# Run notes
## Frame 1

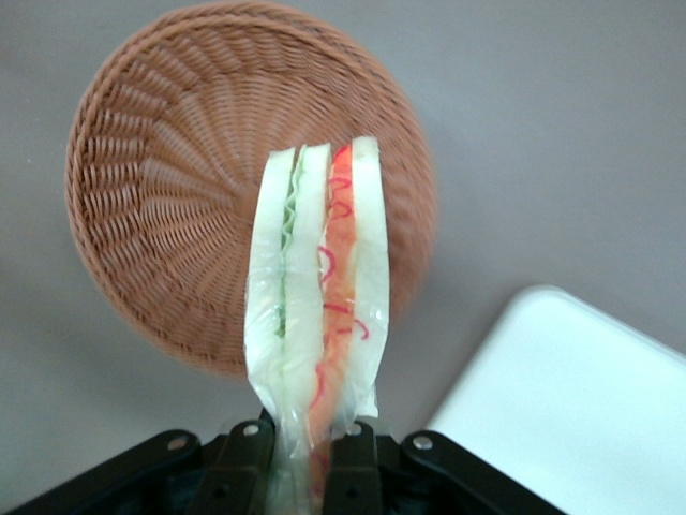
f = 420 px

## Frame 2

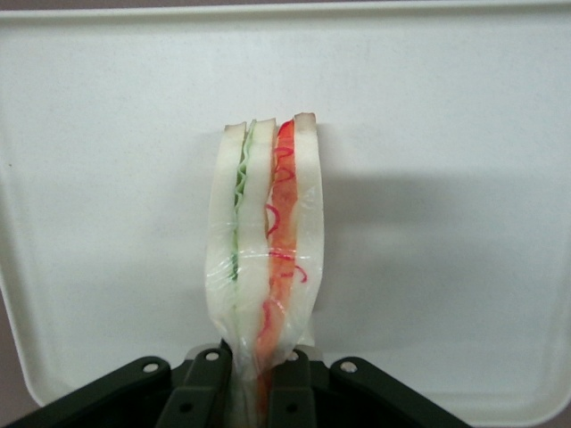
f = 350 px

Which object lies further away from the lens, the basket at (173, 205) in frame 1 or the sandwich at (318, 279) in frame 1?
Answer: the basket
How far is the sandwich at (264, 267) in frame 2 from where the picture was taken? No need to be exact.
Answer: 12 cm
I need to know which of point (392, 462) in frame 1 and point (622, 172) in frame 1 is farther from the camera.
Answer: point (622, 172) in frame 1
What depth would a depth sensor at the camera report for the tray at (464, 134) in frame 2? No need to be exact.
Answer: 20 cm
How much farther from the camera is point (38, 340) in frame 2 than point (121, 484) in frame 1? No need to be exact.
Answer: 15 cm
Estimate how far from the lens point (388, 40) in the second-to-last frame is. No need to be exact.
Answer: 34 cm
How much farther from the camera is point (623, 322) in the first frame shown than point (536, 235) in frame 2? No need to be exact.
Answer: 16 cm
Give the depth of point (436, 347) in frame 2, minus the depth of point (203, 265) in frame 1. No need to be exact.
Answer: -14 cm
